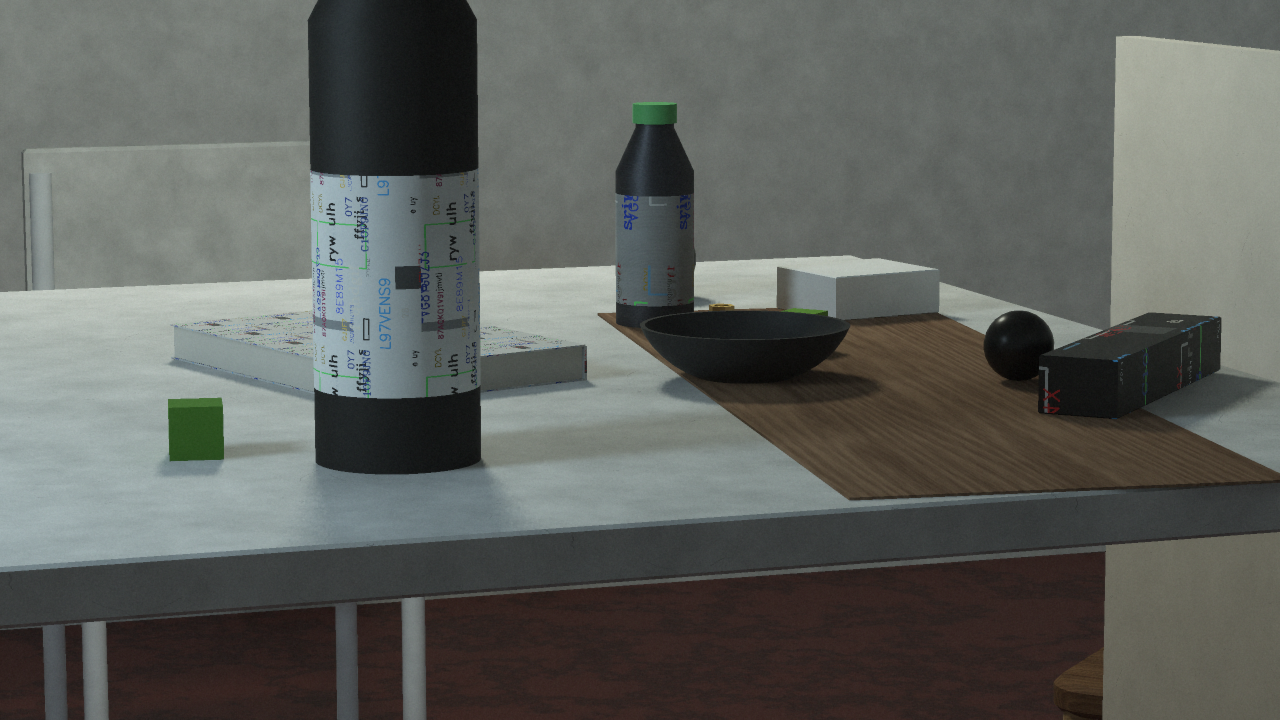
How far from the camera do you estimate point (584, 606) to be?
5.274 meters

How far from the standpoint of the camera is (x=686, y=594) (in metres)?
5.360

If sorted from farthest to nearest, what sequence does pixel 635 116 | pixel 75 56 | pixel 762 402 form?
pixel 75 56, pixel 635 116, pixel 762 402

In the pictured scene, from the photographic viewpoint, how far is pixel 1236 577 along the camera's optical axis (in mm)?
2519

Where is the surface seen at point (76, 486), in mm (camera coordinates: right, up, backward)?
(-287, -64, -1640)

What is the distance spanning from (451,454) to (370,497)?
3.23 inches

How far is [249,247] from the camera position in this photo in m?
4.116

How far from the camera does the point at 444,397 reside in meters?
1.674

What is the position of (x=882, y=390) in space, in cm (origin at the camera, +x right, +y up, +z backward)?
(14.5, -1.8, -192.5)

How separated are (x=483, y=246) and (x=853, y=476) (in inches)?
143.30

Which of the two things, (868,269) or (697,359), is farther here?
(868,269)

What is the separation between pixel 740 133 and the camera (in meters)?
5.373

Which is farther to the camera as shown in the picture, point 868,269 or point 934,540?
point 868,269

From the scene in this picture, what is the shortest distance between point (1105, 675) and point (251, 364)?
40.31 inches

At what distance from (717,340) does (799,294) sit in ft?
1.137

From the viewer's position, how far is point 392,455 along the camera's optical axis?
1669mm

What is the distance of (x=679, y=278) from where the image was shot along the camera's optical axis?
2187 mm

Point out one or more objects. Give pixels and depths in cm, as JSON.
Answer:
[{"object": "ball", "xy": [1017, 344], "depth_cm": 193.7}, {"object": "block", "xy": [196, 429], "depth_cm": 170.8}]
